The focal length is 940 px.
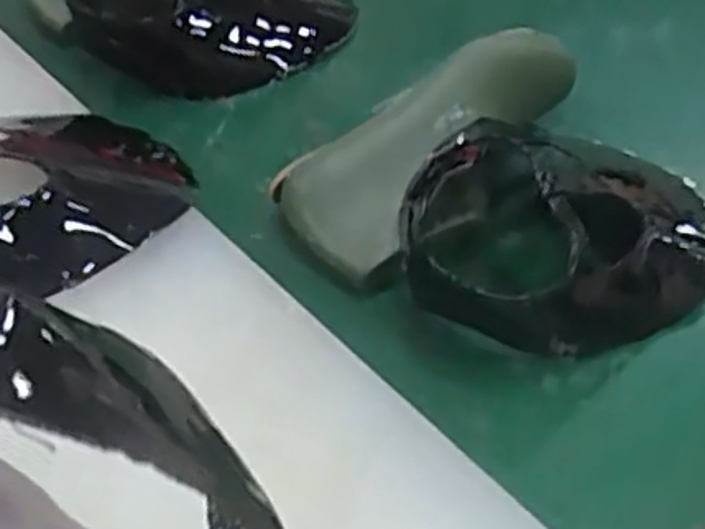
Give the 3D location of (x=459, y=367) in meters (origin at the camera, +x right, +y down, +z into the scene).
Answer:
(0.056, 0.053, 0.477)

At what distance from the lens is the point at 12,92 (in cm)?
62.3

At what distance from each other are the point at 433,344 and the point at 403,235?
65 mm

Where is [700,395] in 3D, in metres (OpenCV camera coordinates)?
(0.178, 0.067, 0.464)

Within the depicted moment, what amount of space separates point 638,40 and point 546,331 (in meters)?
0.33

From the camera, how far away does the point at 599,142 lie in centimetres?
60.4

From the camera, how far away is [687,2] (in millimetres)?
723

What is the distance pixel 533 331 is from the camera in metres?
0.49

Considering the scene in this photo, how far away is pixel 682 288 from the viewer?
1.648 feet

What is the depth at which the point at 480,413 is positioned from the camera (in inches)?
18.14

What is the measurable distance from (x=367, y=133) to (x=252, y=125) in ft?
0.49

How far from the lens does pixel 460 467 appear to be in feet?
1.28

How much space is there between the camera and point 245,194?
23.57 inches

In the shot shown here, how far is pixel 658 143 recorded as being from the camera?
2.016 feet

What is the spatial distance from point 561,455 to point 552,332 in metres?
0.07

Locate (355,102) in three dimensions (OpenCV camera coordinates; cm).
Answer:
(0.4, -11.5, 69.6)
